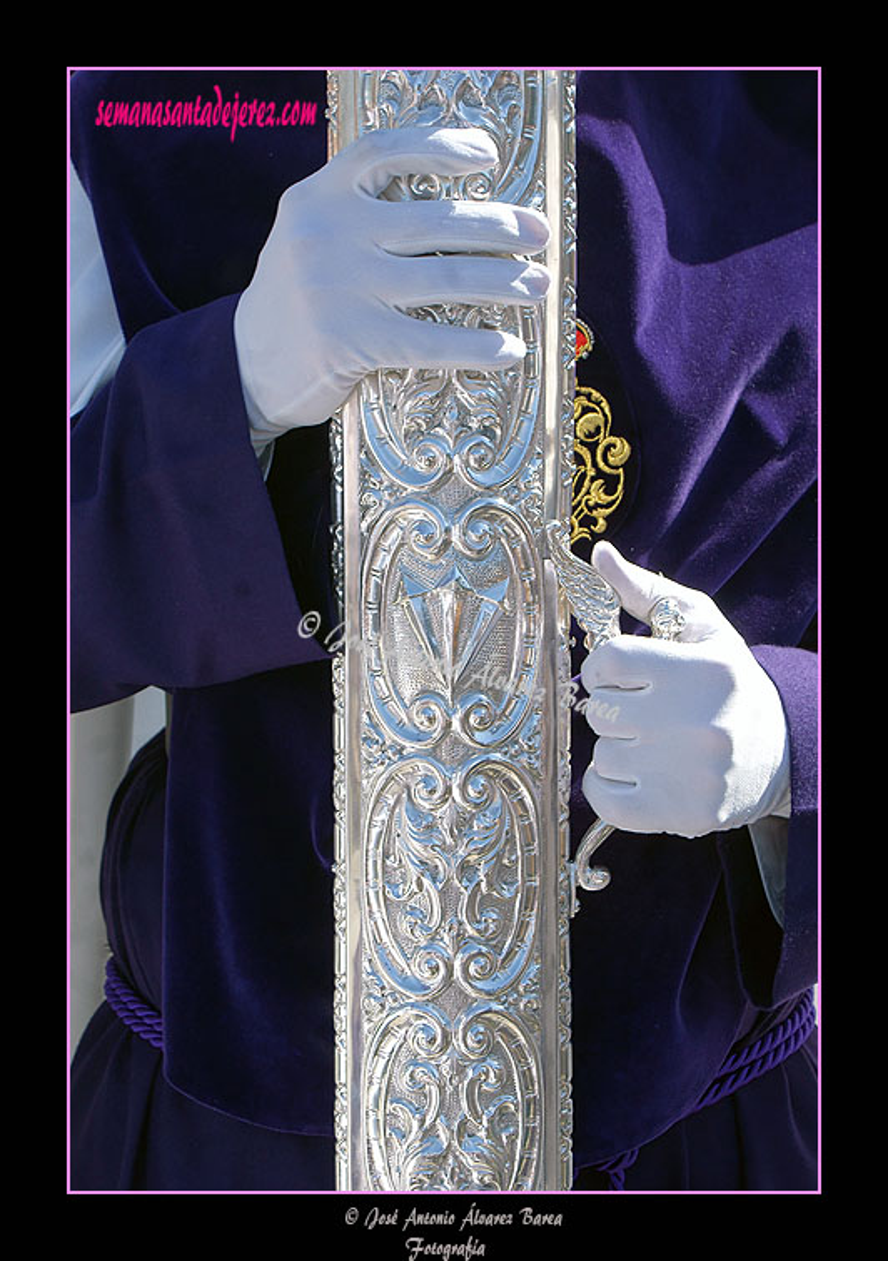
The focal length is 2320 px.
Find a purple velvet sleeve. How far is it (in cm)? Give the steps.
Location: (174, 525)
Endpoints: (171, 318), (177, 685)
Span in the image = sqrt((177 - 171)^2 + (685 - 318)^2) = 367 px
Actual span ≈ 18.8 cm
Distance from the camera = focal length * actual span / span in the image = 2320 * 18.8 / 367 = 118.8 cm
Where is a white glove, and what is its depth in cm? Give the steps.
Location: (378, 278)
Endpoints: (244, 384), (494, 161)
Span in the image = sqrt((494 - 244)^2 + (384 - 161)^2) = 335 px
Actual span ≈ 16.0 cm
Distance from the camera = focal length * actual span / span in the image = 2320 * 16.0 / 335 = 110.8 cm
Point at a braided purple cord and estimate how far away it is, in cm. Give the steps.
Location: (736, 1074)
Endpoints: (608, 1176), (815, 1009)
Span in the image = sqrt((815 - 608)^2 + (1176 - 1009)^2) = 266 px
Actual span ≈ 15.2 cm
Distance from the camera = focal length * actual span / span in the image = 2320 * 15.2 / 266 = 132.6 cm
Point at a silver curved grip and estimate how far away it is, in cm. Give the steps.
Location: (596, 632)
Endpoints: (563, 525), (573, 912)
Span in the image = sqrt((573 - 563)^2 + (912 - 525)^2) = 387 px
Actual span ≈ 18.9 cm
Distance from the camera = focal length * actual span / span in the image = 2320 * 18.9 / 387 = 113.3 cm
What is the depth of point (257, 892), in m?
1.267
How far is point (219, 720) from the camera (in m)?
1.276
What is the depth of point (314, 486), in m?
1.216
